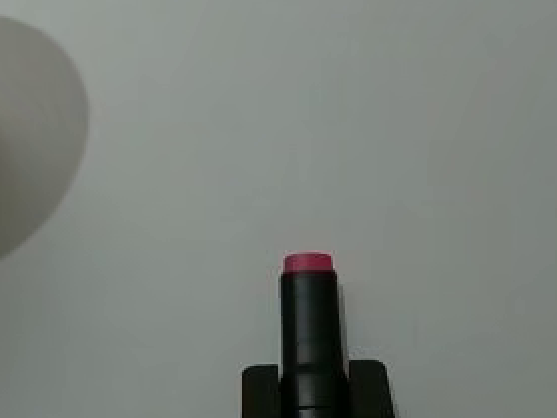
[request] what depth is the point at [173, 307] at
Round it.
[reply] 20cm.
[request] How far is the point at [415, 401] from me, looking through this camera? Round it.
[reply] 18cm.
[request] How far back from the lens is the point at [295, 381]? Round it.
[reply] 15cm.
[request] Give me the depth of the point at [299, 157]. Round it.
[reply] 21cm.
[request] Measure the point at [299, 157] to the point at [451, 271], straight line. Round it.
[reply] 5cm.
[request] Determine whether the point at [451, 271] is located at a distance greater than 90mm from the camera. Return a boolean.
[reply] True
